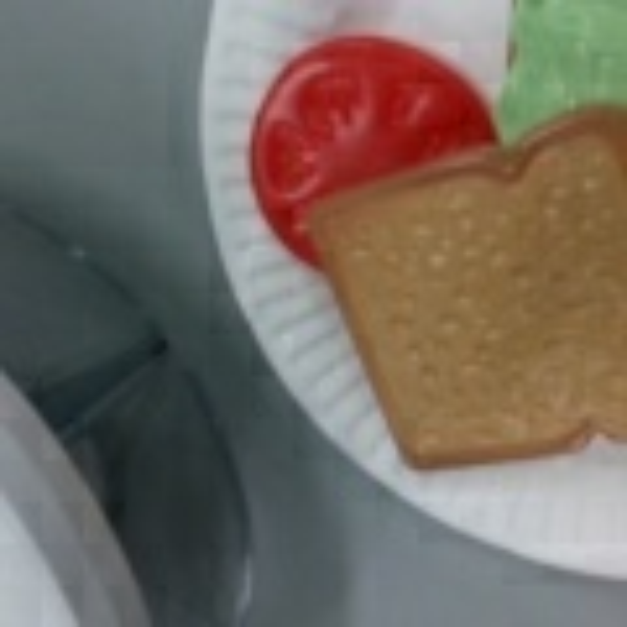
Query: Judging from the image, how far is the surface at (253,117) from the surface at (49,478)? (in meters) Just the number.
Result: 0.107
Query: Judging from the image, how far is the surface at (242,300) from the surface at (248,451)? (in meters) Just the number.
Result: 0.065
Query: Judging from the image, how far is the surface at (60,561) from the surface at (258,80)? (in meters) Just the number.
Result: 0.132
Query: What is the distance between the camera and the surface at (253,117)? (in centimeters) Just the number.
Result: 21.7
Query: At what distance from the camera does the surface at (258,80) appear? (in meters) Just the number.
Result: 0.213
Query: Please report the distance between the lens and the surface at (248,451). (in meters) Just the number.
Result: 0.275
